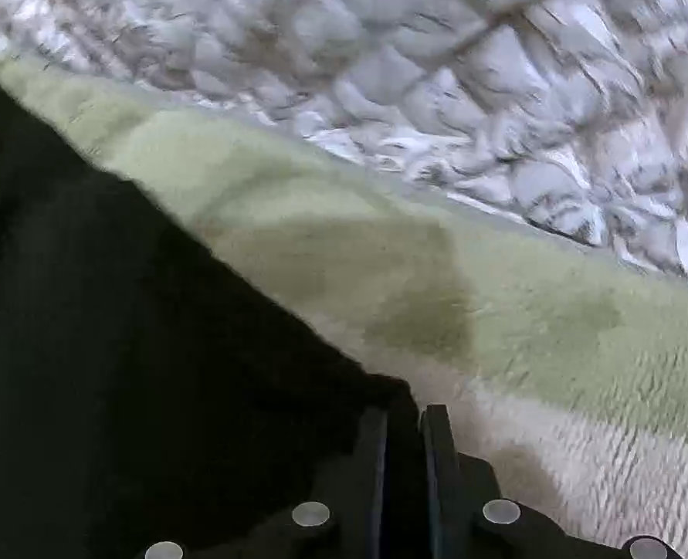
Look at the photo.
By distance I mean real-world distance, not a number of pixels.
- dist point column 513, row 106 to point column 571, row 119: 23 millimetres.
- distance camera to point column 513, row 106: 162 millimetres.
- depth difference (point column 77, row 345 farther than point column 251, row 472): 21 millimetres.
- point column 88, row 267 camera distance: 151 millimetres.
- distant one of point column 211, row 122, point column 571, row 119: Point column 211, row 122.
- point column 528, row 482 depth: 111 millimetres.
